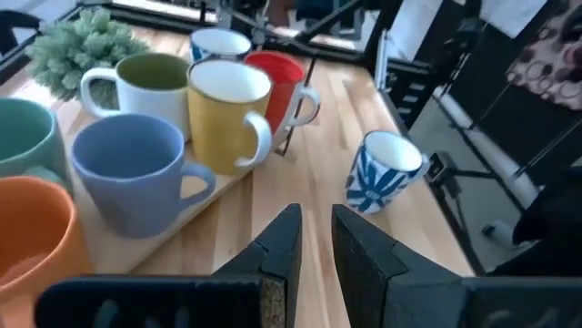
For the yellow mug at (231, 86) and the orange mug at (43, 199), whose distance to the camera is larger?
A: the yellow mug
B: the orange mug

A

longest dimension the yellow mug at (231, 86)
A: 0.138m
B: 0.066m

A

From the camera, how far is the blue-patterned white mug at (370, 187)?
A: 1.913m
B: 4.162m
C: 0.880m
D: 0.404m

D

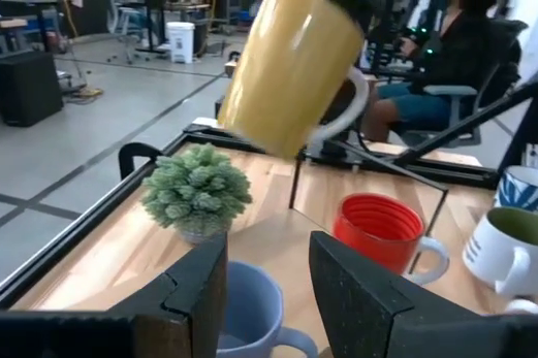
For the blue mug at (251, 288) and the spiky green potted plant, whose distance to the camera is larger?
A: the spiky green potted plant
B: the blue mug

A

From the camera, how far is the yellow mug at (306, 40)?
A: 0.243m
B: 0.518m
C: 0.053m
D: 0.114m

A

